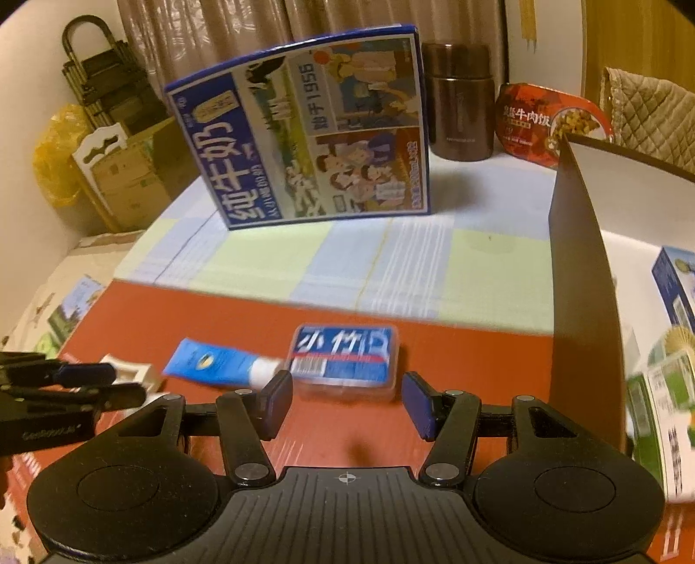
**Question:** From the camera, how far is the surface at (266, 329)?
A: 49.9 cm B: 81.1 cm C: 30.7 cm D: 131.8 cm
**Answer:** C: 30.7 cm

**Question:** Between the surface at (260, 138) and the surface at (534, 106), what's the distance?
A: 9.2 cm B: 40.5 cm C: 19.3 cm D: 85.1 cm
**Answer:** B: 40.5 cm

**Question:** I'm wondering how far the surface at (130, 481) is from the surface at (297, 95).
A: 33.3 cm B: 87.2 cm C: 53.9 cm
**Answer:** A: 33.3 cm

